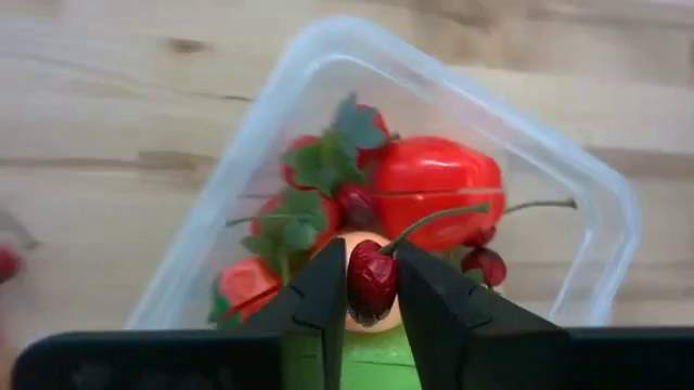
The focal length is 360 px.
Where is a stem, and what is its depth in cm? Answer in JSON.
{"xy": [480, 207], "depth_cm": 16.3}
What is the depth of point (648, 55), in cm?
23.3
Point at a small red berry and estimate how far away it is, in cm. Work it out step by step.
Location: (483, 259)
Edges: (466, 255), (505, 275)
Size in pixels = √((505 - 466)² + (275 - 255)²) = 44 px
Physical size ≈ 2.4 cm
Depth = focal length × physical size / size in pixels = 360 × 2.4 / 44 = 19.6 cm
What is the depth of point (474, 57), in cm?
22.0
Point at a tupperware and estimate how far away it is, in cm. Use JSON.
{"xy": [567, 248], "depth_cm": 22.3}
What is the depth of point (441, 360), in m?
0.073
